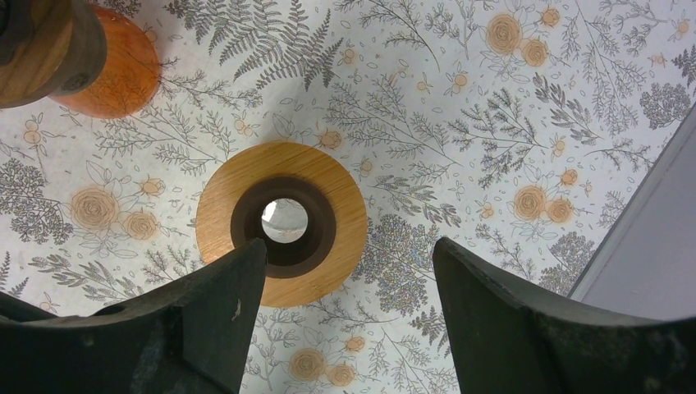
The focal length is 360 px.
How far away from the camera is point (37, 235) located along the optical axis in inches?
12.62

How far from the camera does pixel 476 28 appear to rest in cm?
35.8

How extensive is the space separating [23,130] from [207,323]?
1.126ft

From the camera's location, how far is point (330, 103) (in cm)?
34.6

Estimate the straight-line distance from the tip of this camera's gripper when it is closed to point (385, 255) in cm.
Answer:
23.6

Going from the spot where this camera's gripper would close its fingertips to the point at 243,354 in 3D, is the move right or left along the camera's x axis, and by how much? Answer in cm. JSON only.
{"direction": "left", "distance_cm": 3.6}

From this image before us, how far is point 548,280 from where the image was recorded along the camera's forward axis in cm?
41.8

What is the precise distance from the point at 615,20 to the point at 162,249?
53.2cm

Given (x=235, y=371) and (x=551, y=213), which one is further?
(x=551, y=213)

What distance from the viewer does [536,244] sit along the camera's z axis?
0.41 metres

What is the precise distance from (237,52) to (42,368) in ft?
1.07

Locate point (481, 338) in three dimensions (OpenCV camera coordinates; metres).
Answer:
(0.035, 0.037, 0.095)

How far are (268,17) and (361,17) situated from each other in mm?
87

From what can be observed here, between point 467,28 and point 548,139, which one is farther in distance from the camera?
point 548,139

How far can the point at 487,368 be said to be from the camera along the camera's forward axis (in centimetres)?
9.1

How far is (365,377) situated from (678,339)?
401 millimetres

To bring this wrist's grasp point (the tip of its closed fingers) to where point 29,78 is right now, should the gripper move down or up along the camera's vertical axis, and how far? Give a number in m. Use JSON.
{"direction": "up", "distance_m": 0.081}

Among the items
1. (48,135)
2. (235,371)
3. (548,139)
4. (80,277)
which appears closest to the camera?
(235,371)

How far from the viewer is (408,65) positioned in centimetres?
35.3

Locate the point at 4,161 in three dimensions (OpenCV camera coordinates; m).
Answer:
(-0.303, -0.035, 0.307)

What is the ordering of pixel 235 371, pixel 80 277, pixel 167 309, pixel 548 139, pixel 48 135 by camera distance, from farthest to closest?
pixel 548 139 > pixel 80 277 > pixel 48 135 > pixel 235 371 > pixel 167 309

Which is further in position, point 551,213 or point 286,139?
point 551,213

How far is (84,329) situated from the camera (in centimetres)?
5.0

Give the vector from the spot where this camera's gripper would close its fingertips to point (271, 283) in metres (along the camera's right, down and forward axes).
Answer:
(-0.047, 0.031, 0.064)

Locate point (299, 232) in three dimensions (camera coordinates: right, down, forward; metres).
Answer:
(-0.053, 0.032, 0.360)

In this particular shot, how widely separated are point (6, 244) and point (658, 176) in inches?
27.32

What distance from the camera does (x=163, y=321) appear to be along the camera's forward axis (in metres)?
0.07
